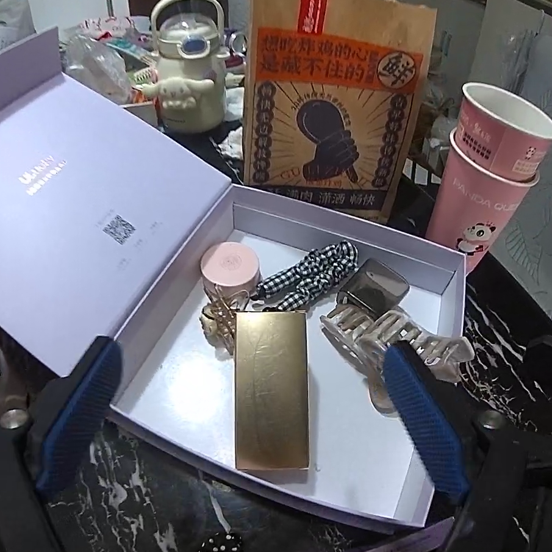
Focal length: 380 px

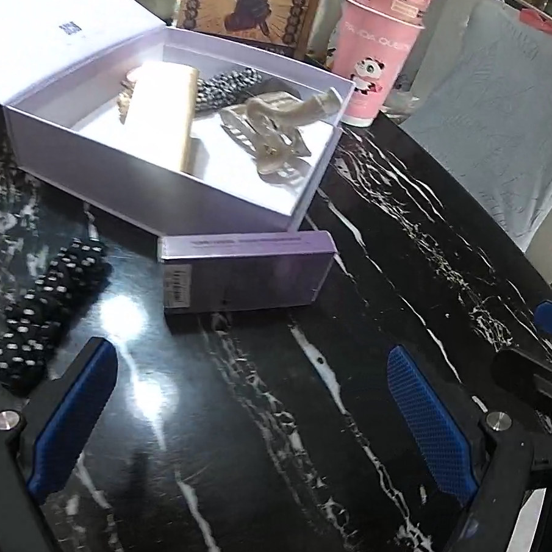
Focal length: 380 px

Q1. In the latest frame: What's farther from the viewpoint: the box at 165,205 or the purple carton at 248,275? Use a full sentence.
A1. Between the box at 165,205 and the purple carton at 248,275, the more distant from the lens is the box.

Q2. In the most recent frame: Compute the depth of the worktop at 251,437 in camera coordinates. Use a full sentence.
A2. From where the picture was taken, the worktop at 251,437 is about 7 inches away.

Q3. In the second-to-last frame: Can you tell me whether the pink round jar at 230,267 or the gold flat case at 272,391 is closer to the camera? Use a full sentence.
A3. Between the pink round jar at 230,267 and the gold flat case at 272,391, the one closer to the camera is the gold flat case.

